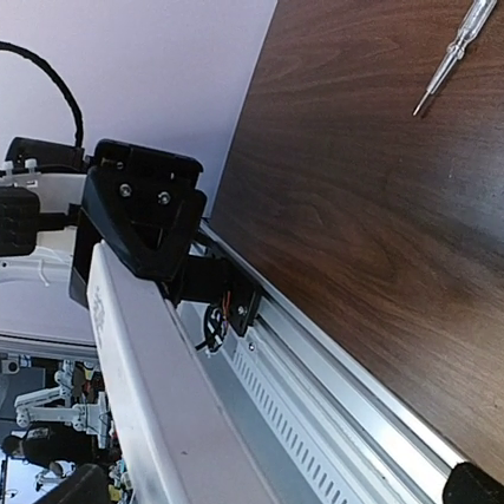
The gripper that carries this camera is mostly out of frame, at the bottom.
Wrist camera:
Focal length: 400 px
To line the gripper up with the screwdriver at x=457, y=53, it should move 137 mm to the right and 145 mm up.
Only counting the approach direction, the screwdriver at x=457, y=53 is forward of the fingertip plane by 231 mm.
